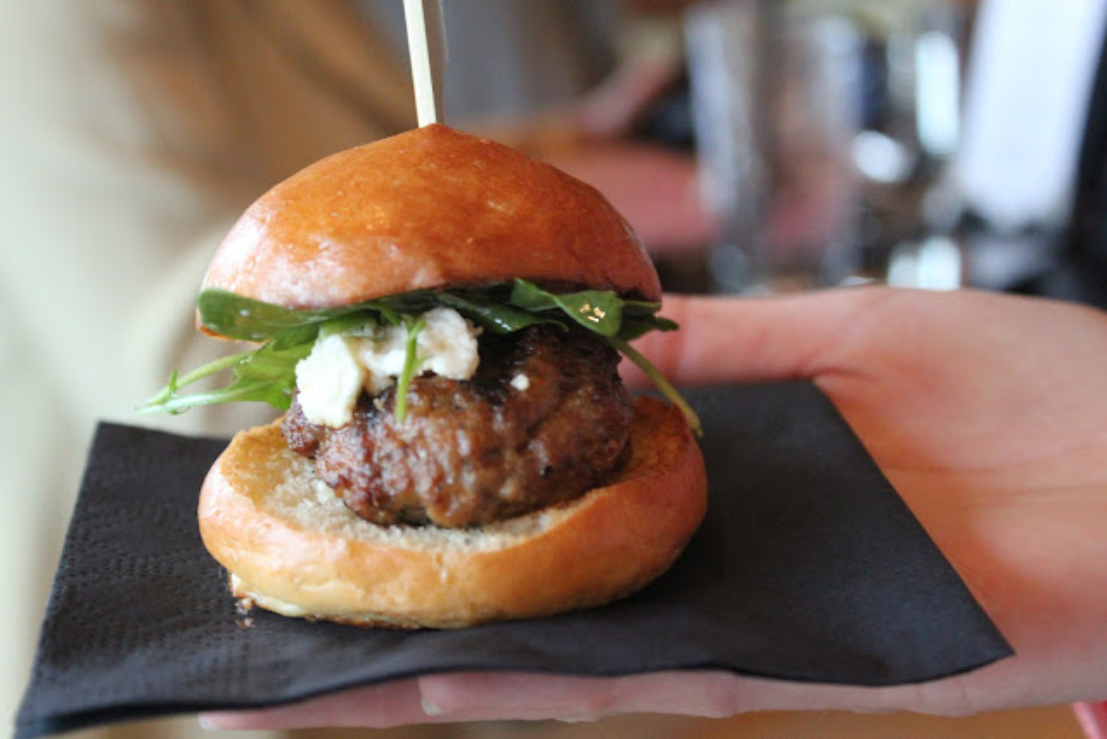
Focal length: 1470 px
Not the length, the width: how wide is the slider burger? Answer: Roughly 66 mm
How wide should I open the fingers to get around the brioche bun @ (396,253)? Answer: Roughly 63 mm
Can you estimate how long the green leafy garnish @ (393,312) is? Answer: Roughly 71 mm
